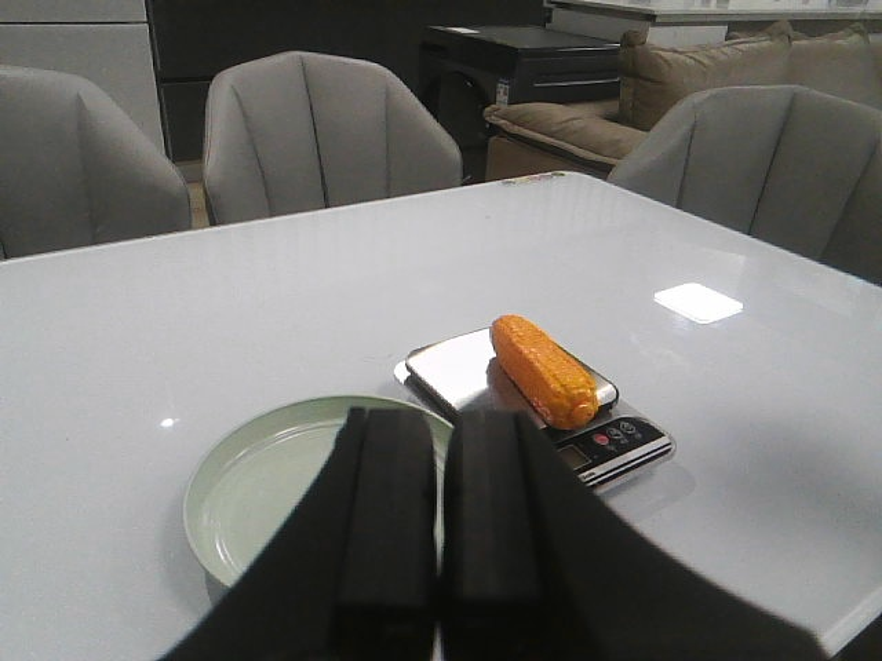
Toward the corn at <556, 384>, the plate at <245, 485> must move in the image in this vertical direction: up.
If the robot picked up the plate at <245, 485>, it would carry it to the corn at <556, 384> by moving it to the right in the frame.
